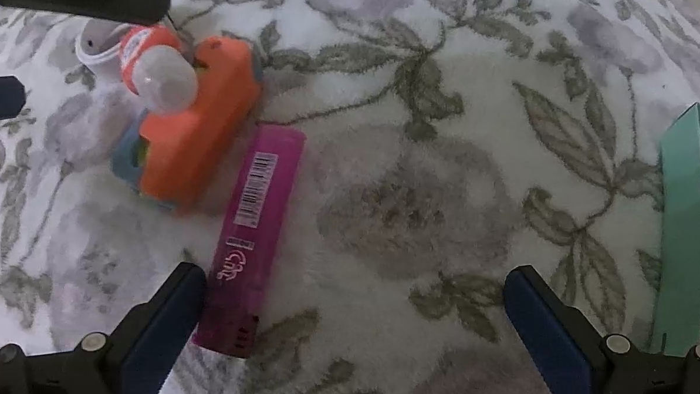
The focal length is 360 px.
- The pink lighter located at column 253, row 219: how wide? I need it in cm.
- roughly 2 cm
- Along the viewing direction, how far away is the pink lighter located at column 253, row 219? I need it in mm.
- roughly 112 mm
